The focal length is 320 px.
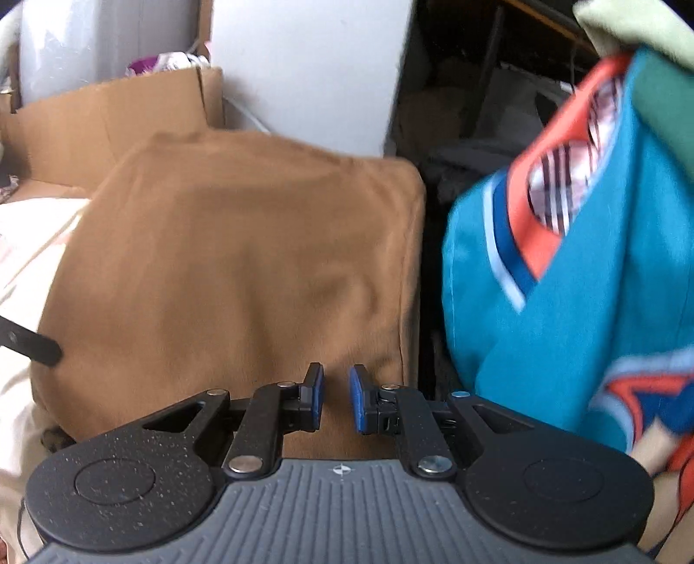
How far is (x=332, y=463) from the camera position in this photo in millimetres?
59

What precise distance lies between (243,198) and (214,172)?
0.138 feet

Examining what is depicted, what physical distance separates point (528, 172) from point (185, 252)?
8.09 inches

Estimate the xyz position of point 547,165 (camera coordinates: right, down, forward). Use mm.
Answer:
(102, -64, 130)

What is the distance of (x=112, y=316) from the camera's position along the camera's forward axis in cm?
16.0

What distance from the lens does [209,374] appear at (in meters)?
0.16

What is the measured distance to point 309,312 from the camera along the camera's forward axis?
187 mm

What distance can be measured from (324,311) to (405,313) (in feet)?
0.16

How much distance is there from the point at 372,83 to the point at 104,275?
12.40 inches

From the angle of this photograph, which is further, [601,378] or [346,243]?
[346,243]

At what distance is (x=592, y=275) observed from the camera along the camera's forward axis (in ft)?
0.33

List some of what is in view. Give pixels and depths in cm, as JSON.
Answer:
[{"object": "brown garment", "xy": [243, 269], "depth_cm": 19.1}]

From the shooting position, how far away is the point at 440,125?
0.52 metres

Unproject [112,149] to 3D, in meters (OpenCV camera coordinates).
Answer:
(-0.380, -0.236, 0.392)

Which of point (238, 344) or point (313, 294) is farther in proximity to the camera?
point (313, 294)

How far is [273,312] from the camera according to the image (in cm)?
18.2

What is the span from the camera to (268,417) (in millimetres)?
71

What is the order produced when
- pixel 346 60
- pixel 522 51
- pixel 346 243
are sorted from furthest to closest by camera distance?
pixel 522 51 → pixel 346 60 → pixel 346 243
